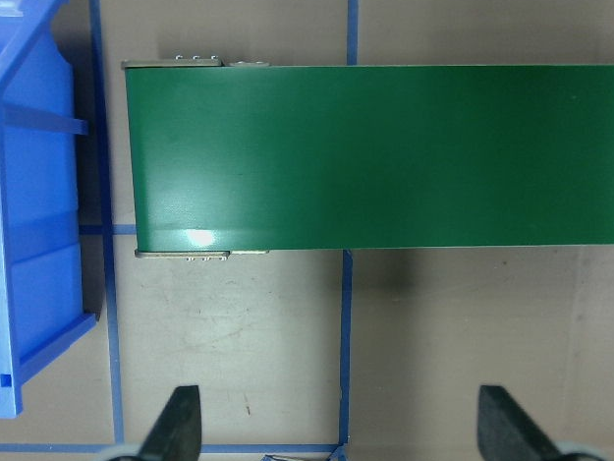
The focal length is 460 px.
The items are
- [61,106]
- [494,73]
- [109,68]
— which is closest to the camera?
[494,73]

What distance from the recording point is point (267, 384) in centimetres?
48.1

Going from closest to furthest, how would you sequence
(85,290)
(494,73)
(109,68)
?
(494,73), (109,68), (85,290)

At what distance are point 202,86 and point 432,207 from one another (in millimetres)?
214

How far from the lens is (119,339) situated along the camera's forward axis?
1.543ft

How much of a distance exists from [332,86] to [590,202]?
241 mm

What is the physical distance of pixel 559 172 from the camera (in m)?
0.383

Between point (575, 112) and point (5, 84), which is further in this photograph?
point (575, 112)

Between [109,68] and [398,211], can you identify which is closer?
[398,211]

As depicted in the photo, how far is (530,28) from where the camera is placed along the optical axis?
43.1 centimetres

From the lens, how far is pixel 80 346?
471 millimetres

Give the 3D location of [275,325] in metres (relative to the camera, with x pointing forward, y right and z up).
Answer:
(0.471, -0.033, -0.099)

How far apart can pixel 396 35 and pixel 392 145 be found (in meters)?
0.126

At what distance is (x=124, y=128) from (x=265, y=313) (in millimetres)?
229

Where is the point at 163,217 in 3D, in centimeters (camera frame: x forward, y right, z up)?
(38.3, -12.0, 1.1)

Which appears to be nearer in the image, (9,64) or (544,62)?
(9,64)

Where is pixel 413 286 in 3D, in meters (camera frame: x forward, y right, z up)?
(0.467, 0.109, -0.057)

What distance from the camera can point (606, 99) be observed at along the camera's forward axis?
0.374m

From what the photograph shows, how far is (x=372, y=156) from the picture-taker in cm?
37.9

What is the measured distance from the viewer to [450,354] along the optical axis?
18.85 inches

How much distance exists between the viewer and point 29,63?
34.8 centimetres

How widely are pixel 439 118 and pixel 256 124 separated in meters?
0.150

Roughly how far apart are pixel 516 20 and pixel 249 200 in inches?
12.00
